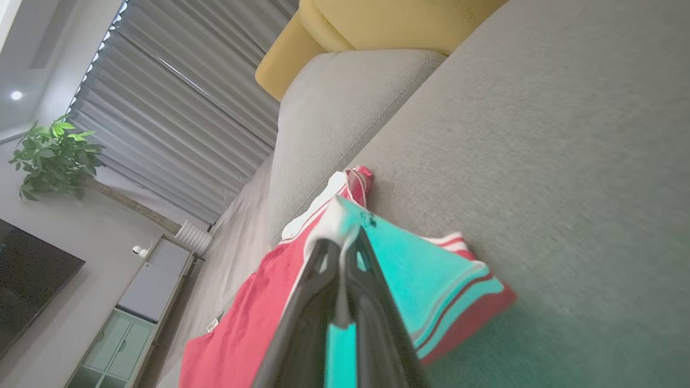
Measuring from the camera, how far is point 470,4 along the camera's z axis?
0.50 m

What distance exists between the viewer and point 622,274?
12.8cm

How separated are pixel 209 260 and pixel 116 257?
818 mm

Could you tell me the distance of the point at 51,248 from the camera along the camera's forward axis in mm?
2258

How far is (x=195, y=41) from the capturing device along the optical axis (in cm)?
313.8

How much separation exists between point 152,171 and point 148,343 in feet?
7.58

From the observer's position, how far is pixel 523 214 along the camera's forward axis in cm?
17.6

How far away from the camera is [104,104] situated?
10.616ft

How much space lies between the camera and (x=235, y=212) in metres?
3.23

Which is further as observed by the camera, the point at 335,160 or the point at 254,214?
the point at 254,214

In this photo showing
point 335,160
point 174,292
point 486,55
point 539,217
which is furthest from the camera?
point 174,292

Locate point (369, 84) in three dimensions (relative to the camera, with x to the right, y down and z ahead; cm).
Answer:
(5.5, -24.8, 69.4)

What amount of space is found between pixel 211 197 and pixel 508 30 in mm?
4026

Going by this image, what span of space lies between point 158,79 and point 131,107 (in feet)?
1.49

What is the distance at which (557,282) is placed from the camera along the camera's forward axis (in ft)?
0.47

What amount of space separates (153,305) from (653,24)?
2802mm

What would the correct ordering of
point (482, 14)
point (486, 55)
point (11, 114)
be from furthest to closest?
point (11, 114) > point (482, 14) > point (486, 55)

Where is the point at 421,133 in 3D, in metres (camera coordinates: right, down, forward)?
(0.081, -0.064, 0.325)

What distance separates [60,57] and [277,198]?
378.6cm

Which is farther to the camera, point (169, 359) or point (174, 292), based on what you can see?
point (174, 292)

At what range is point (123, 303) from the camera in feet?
6.74

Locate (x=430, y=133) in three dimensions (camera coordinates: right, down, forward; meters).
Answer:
(0.086, -0.061, 0.308)

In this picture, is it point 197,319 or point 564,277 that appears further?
point 197,319
